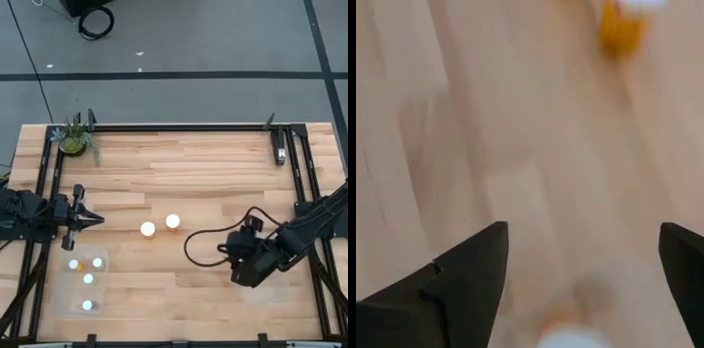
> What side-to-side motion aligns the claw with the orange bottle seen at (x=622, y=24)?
For the orange bottle seen at (x=622, y=24): 38 mm to the right.
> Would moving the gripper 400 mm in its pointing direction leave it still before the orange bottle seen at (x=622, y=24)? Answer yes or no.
No
